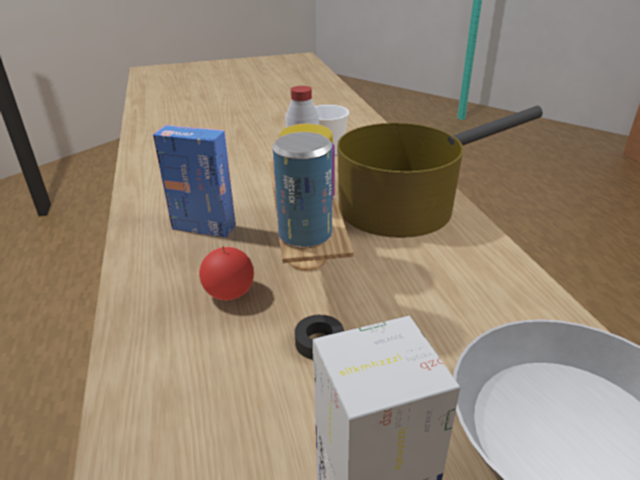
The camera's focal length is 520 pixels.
The additional distance from the camera to the box at <196, 179>, beyond the can at <303, 188>, is 8 inches.
The actual distance between the pot at <406, 191> and point <463, 419> is close to 15 inches.
Along the camera's viewing axis, point <463, 419> is 19 inches out.
In camera coordinates, the pot at <406, 191> has a depth of 30 inches.
